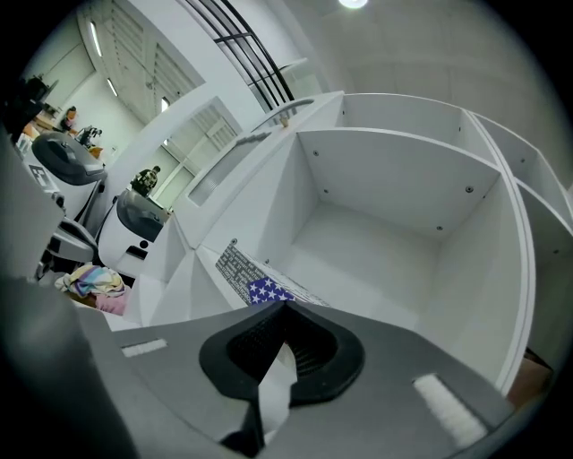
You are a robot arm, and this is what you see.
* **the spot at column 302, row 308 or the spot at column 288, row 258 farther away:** the spot at column 288, row 258
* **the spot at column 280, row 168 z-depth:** 275 millimetres
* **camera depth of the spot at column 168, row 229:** 365 millimetres
